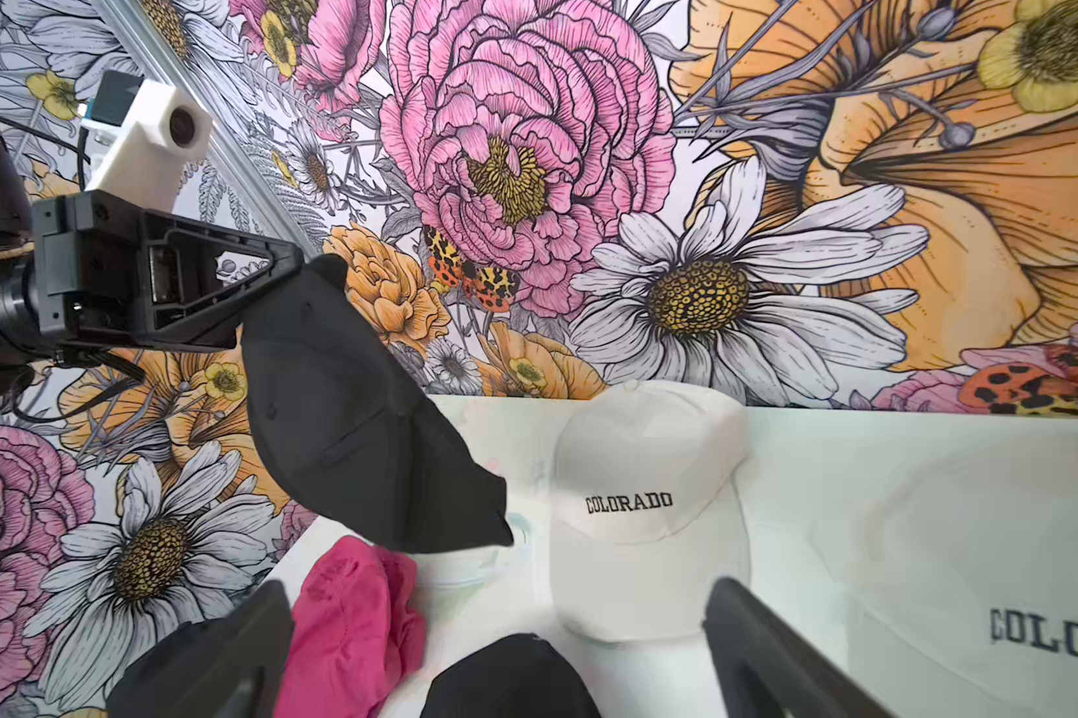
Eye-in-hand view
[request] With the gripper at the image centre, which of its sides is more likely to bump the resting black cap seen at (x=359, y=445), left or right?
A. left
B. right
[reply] A
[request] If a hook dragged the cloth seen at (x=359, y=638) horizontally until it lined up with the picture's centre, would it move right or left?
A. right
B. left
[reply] A
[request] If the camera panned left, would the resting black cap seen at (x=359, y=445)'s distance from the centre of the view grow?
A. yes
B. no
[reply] B
